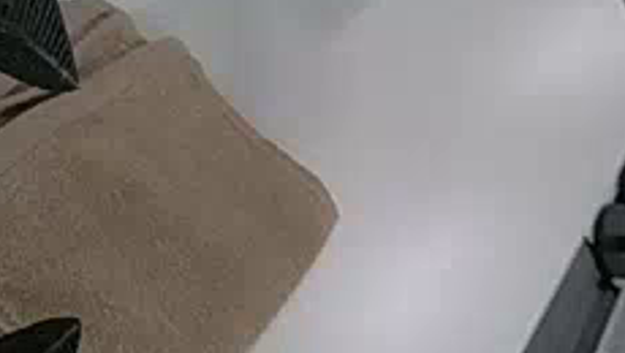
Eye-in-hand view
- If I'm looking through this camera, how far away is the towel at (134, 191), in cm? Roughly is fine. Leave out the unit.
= 32
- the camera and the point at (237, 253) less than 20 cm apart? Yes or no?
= no
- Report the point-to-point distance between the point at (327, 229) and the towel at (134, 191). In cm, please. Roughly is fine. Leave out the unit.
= 14
